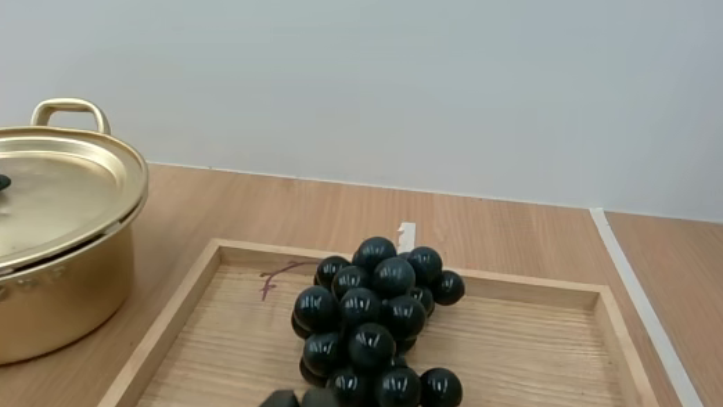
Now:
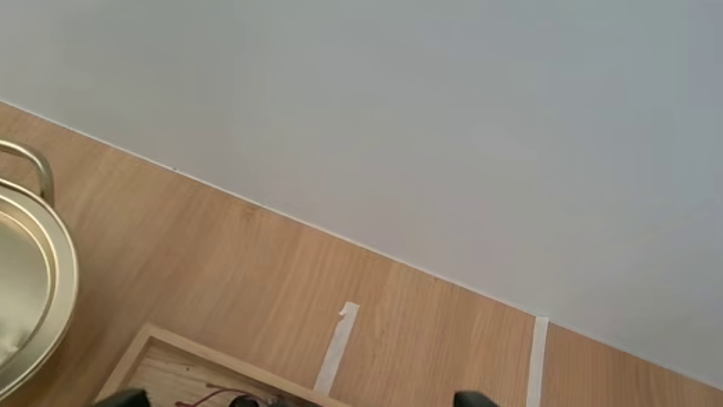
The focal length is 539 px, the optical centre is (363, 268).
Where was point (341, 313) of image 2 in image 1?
[400, 230]
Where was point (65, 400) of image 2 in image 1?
[142, 319]
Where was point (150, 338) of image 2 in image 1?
[219, 249]
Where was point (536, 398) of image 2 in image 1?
[623, 260]
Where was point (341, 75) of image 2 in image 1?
out of view
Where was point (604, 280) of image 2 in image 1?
[638, 131]
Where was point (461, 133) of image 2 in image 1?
[462, 11]
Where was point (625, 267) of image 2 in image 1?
[652, 106]
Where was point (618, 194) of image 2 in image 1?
[616, 19]
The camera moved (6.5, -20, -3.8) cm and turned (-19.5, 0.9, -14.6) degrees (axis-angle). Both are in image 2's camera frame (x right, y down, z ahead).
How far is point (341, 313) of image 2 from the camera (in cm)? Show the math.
In image 1: (400, 230)
Lens distortion: small
With the camera's turn undone = (400, 230) rotated by (19.5, -0.9, 14.6) degrees = (428, 47)
Shift in y = 47 - 313 = -266 px
Pixels from centre = 47 - 268 = -221 px
Depth = (focal length * move down - pixels from centre * move ahead) / shift = (539 * (-20) - (-221) * (-3.8)) / (-266) = (-10780 - 839.8) / (-266) = -11619.8 / (-266) = 43.7 cm
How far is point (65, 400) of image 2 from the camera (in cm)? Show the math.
In image 1: (142, 319)
Lens distortion: small
With the camera's turn undone = (142, 319) rotated by (19.5, -0.9, 14.6) degrees = (140, 72)
Shift in y = 72 - 400 = -328 px
Pixels from centre = 72 - 268 = -196 px
Depth = (focal length * move down - pixels from centre * move ahead) / shift = (539 * (-20) - (-196) * (-3.8)) / (-328) = (-10780 - 744.8) / (-328) = -11524.8 / (-328) = 35.1 cm
